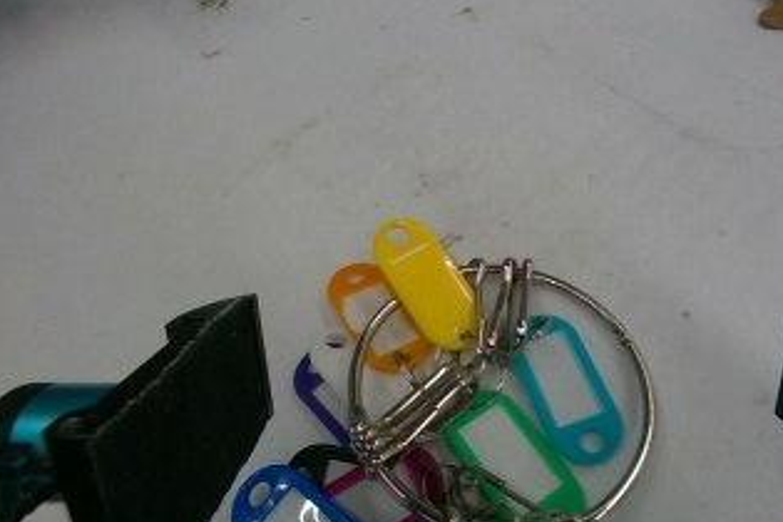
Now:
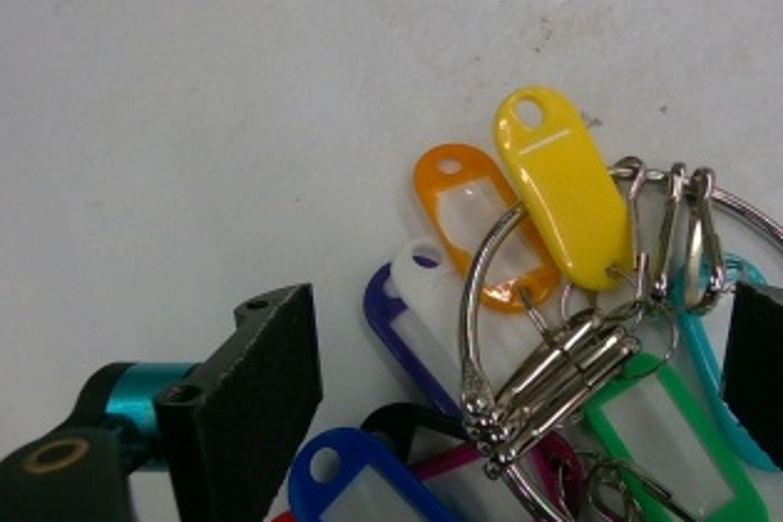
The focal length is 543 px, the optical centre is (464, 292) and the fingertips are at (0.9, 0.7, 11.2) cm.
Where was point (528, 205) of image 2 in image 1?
[400, 296]
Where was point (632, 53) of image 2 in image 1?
[483, 190]
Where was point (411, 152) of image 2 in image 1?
[328, 272]
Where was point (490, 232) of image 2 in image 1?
[375, 315]
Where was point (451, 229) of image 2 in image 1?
[354, 321]
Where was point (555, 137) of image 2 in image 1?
[417, 250]
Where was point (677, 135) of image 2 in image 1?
[515, 241]
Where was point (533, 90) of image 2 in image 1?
[402, 221]
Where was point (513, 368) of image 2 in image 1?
[391, 406]
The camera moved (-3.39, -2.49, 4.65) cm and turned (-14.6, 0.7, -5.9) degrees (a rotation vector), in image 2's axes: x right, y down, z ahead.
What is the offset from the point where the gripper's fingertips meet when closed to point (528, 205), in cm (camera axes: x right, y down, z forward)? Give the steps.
Match in image 1: (400, 296)
Lens distortion: small
Without the rotation = (400, 296) rotated by (14.6, -0.7, 5.9) degrees = (398, 148)
Shift in x = 398 − 528 = -130 px
Pixels from centre = 398 − 464 = -66 px
Depth = (focal length × move right − pixels from centre × move ahead) ÷ shift = (543 × (-3.39) − (-66) × 4.65) ÷ (-130) = (-1840.77 − (-306.9)) ÷ (-130) = -1533.87 ÷ (-130) = 11.8 cm
Right of the camera = (x − centre x) × depth ÷ focal length = (528 − 464) × 11.8 ÷ 543 = 1.4 cm
Down from the camera = (y − centre y) × depth ÷ focal length = (205 − 292) × 11.8 ÷ 543 = -1.9 cm
Offset = (right, down, depth) − fingertips = (1.4, -1.9, 11.8) − (0.9, 0.7, 11.2) = (0.5, -2.6, 0.6) cm
Between the fingers? no
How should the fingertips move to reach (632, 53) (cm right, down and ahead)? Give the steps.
Match in image 1: (483, 190)
Lens distortion: small
Without the rotation = (483, 190) rotated by (14.6, -0.7, 5.9) degrees = (497, 39)
Shift in x = 497 − 632 = -135 px
Pixels from centre = 497 − 464 = 33 px
Depth = (focal length × move right − pixels from centre × move ahead) ÷ shift = (543 × (-3.39) − 33 × 4.65) ÷ (-135) = (-1840.77 − 153.45) ÷ (-135) = -1994.22 ÷ (-135) = 14.8 cm
Right of the camera = (x − centre x) × depth ÷ focal length = (632 − 464) × 14.8 ÷ 543 = 4.6 cm
Down from the camera = (y − centre y) × depth ÷ focal length = (53 − 292) × 14.8 ÷ 543 = -6.5 cm
Offset = (right, down, depth) − fingertips = (4.6, -6.5, 14.8) − (0.9, 0.7, 11.2) = (3.7, -7.2, 3.6) cm
Between the fingers? no
